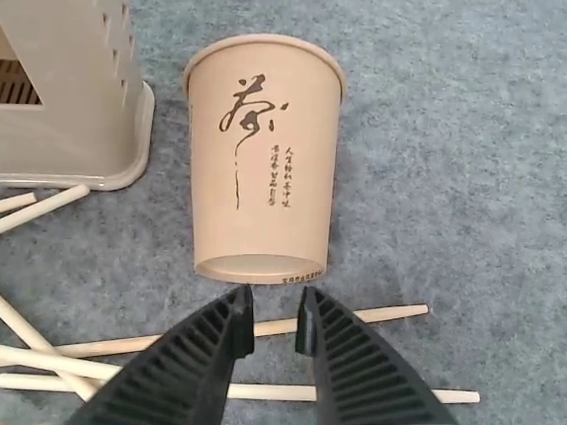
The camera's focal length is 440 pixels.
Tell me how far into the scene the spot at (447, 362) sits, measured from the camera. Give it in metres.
0.189 m.

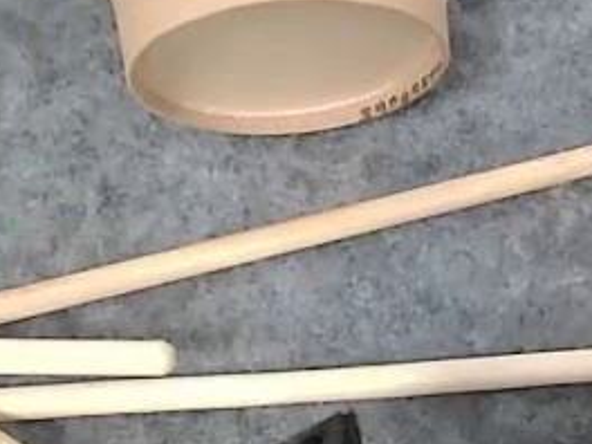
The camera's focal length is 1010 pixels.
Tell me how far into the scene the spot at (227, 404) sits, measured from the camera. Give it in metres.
0.171 m.

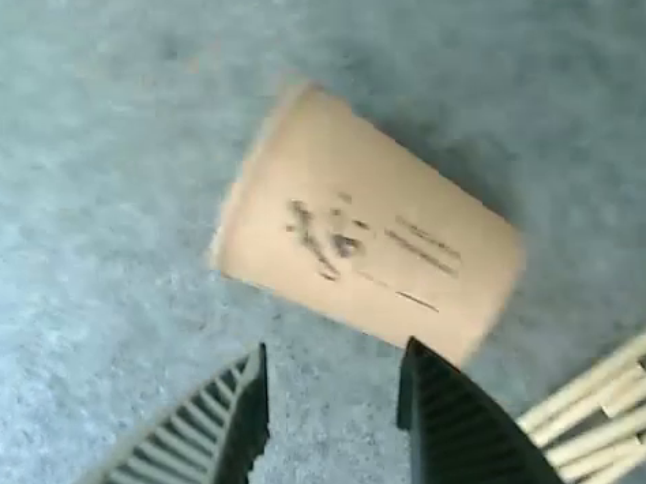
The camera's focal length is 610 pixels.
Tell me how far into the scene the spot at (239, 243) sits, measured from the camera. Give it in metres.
0.192 m.

